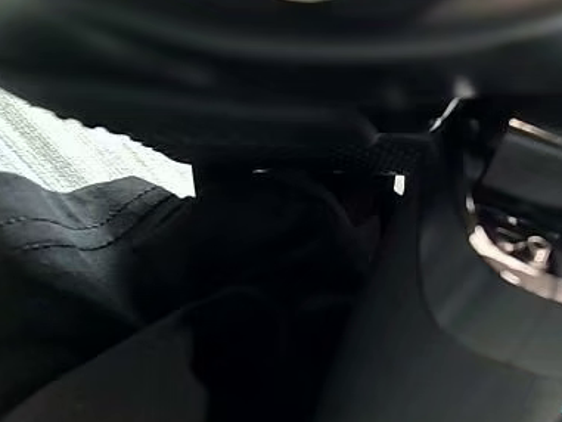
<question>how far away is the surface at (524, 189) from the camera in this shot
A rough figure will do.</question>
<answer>6 centimetres.</answer>
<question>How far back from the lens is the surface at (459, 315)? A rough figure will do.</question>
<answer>6 centimetres.</answer>
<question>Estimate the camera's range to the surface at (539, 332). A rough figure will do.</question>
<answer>5 centimetres.</answer>
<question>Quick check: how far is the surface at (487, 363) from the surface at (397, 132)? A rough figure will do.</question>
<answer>4 centimetres.</answer>
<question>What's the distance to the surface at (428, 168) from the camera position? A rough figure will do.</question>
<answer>6 centimetres.</answer>
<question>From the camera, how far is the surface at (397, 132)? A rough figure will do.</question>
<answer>7 centimetres.</answer>
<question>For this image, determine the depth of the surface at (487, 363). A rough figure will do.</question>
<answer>6 centimetres.</answer>
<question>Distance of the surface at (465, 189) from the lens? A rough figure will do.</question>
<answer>6 centimetres.</answer>
